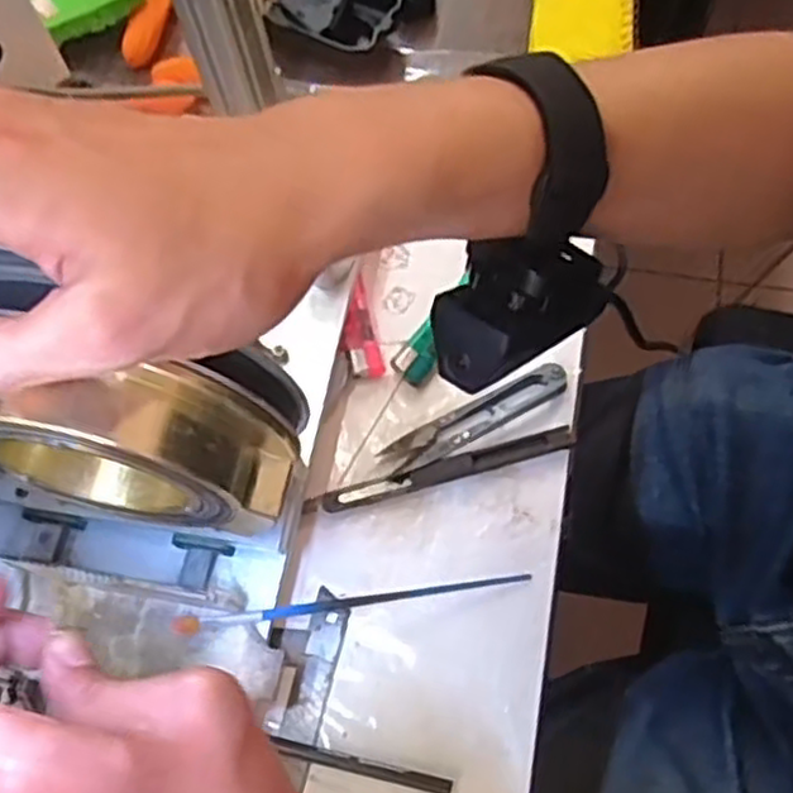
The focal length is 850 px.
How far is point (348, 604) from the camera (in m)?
0.40
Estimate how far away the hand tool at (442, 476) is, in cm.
42.9
